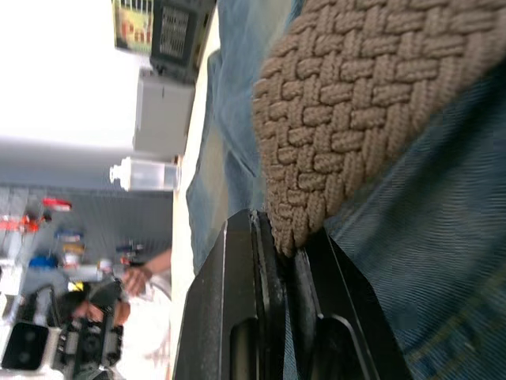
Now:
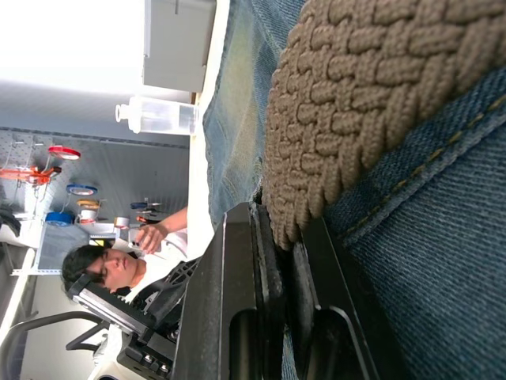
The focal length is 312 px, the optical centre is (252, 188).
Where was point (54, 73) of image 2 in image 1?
[56, 134]
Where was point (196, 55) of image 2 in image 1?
[181, 124]
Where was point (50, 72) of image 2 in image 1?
[52, 134]
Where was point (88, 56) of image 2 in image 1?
[88, 121]
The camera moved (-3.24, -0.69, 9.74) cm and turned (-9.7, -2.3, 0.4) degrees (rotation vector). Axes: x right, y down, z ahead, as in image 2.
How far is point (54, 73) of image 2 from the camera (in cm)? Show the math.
Same point in image 1: (56, 134)
Lens distortion: small
Without the rotation = (56, 134) rotated by (9.7, 2.3, -0.4) degrees = (64, 81)
Parallax in x = 64 - 54 = 10 px
Pixels from centre = 64 - 252 = -188 px
Depth = (focal length * move right - pixels from centre * move ahead) / parallax = (312 * (-3.24) - (-188) * 9.74) / 10 = (-1010.88 - (-1831.12)) / 10 = 820.24 / 10 = 82.0 cm
